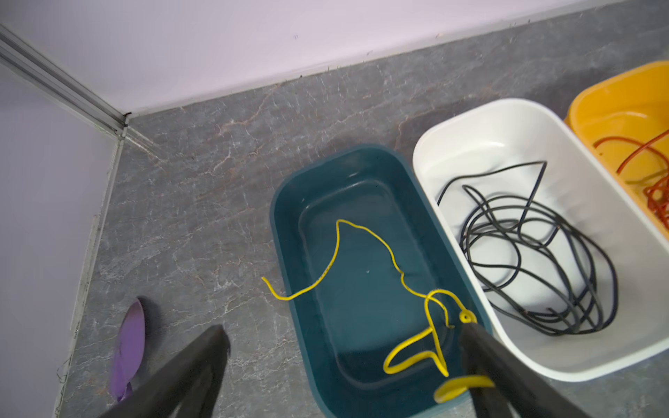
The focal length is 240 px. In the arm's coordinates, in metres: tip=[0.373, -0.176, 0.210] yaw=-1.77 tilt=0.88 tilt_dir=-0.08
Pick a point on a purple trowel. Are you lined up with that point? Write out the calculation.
Purple trowel: pixel (129, 351)
Where the gripper would land if lowered straight down: (359, 324)
Gap right in the image: about -0.273 m
Gap up in the image: about -0.027 m
Image right, in the arm's axes = (cos(yaw), sin(yaw)) = (cos(-1.77), sin(-1.77)) = (-0.198, -0.980)
Image up, in the arm's axes = (-sin(yaw), cos(yaw)) = (0.980, -0.198)
Move = gap right * image right + gap up * image up = -0.273 * (-0.198, -0.980) + (-0.027) * (0.980, -0.198) = (0.028, 0.273) m
Goal = tip + move = (0.373, -0.176) + (0.028, 0.273) = (0.401, 0.097) m
Distance to move = sqrt(0.028^2 + 0.273^2) = 0.274 m
Lined up (within 0.02 m)? 0.274 >= 0.02, so no
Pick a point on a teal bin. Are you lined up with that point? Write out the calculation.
Teal bin: pixel (359, 314)
Where the gripper would land if lowered straight down: (359, 324)
Gap right in the image: about -0.001 m
Gap up in the image: about 0.010 m
Image right, in the arm's axes = (cos(yaw), sin(yaw)) = (cos(-1.77), sin(-1.77)) = (-0.198, -0.980)
Image up, in the arm's axes = (-sin(yaw), cos(yaw)) = (0.980, -0.198)
Move = gap right * image right + gap up * image up = -0.001 * (-0.198, -0.980) + 0.010 * (0.980, -0.198) = (0.010, -0.001) m
Goal = tip + move = (0.373, -0.176) + (0.010, -0.001) = (0.383, -0.177) m
Distance to move = sqrt(0.010^2 + (-0.001)^2) = 0.010 m
Lined up (within 0.02 m)? 0.010 < 0.02, so yes
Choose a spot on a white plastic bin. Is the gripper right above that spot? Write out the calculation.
White plastic bin: pixel (509, 131)
Where the gripper would land if lowered straight down: (359, 324)
Gap right in the image: about 0.192 m
Gap up in the image: about 0.199 m
Image right, in the arm's axes = (cos(yaw), sin(yaw)) = (cos(-1.77), sin(-1.77)) = (-0.198, -0.980)
Image up, in the arm's axes = (-sin(yaw), cos(yaw)) = (0.980, -0.198)
Move = gap right * image right + gap up * image up = 0.192 * (-0.198, -0.980) + 0.199 * (0.980, -0.198) = (0.157, -0.228) m
Goal = tip + move = (0.373, -0.176) + (0.157, -0.228) = (0.530, -0.404) m
Distance to move = sqrt(0.157^2 + (-0.228)^2) = 0.277 m
Lined up (within 0.02 m)? 0.277 >= 0.02, so no
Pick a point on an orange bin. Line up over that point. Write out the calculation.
Orange bin: pixel (612, 98)
Where the gripper would land if lowered straight down: (359, 324)
Gap right in the image: about 0.310 m
Gap up in the image: about 0.227 m
Image right, in the arm's axes = (cos(yaw), sin(yaw)) = (cos(-1.77), sin(-1.77)) = (-0.198, -0.980)
Image up, in the arm's axes = (-sin(yaw), cos(yaw)) = (0.980, -0.198)
Move = gap right * image right + gap up * image up = 0.310 * (-0.198, -0.980) + 0.227 * (0.980, -0.198) = (0.161, -0.349) m
Goal = tip + move = (0.373, -0.176) + (0.161, -0.349) = (0.534, -0.525) m
Distance to move = sqrt(0.161^2 + (-0.349)^2) = 0.384 m
Lined up to begin with (within 0.02 m)? 0.384 >= 0.02, so no
